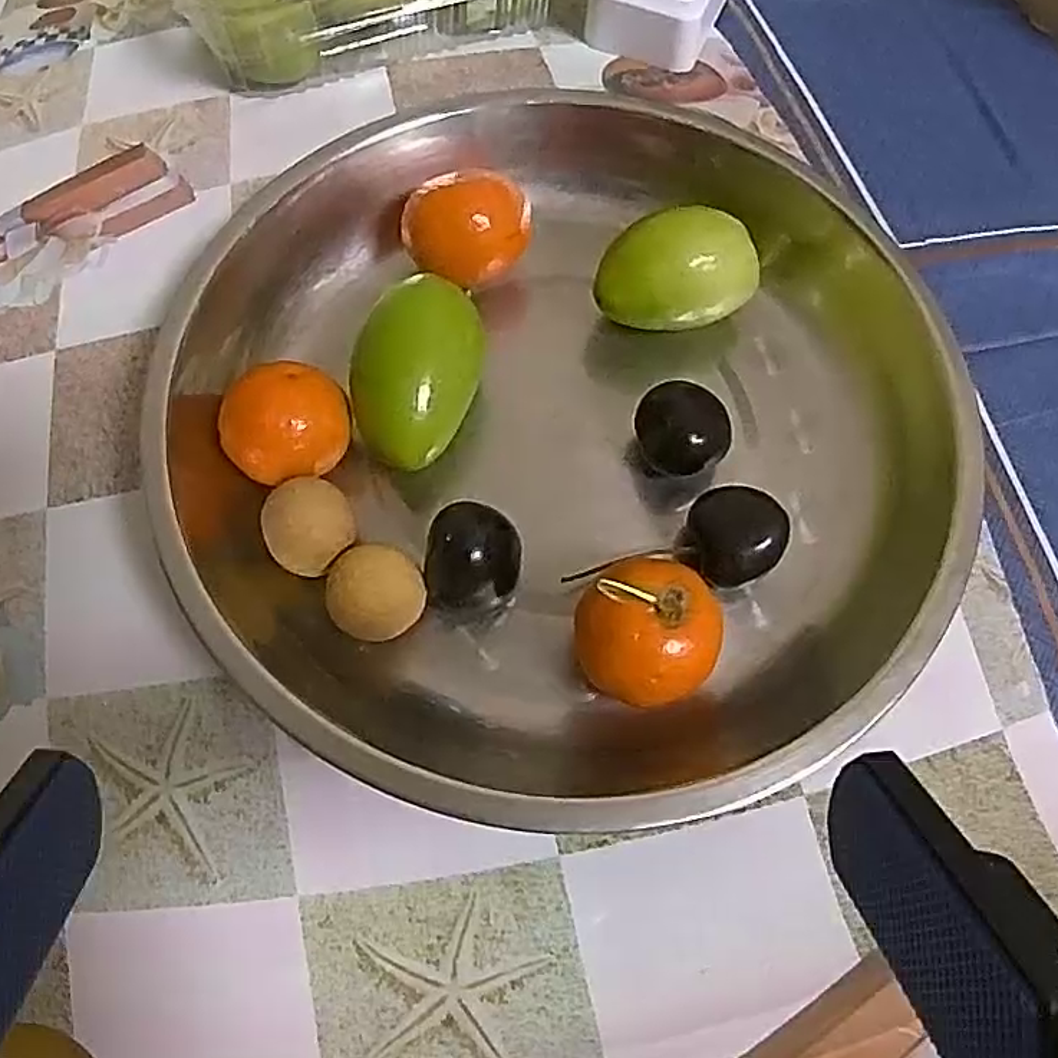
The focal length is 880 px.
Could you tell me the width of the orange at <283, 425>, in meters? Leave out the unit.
0.036
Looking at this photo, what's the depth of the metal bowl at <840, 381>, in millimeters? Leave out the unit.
255
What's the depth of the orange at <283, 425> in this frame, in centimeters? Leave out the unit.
22.8
